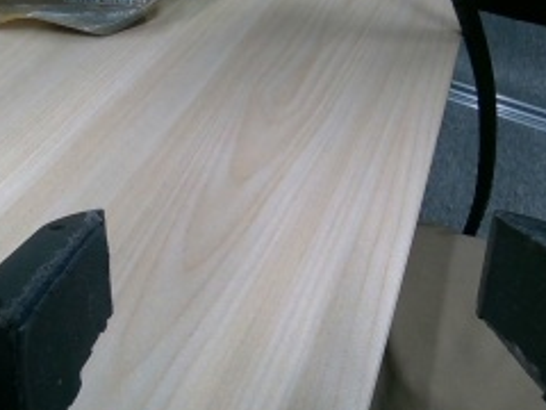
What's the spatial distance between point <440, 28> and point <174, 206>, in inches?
7.5 inches.
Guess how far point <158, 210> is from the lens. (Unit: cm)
18.1 centimeters.
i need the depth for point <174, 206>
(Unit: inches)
7.2 inches.
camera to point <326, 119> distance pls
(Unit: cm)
22.3 centimeters.
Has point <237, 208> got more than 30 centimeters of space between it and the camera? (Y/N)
N.
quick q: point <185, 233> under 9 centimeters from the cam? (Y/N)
N.
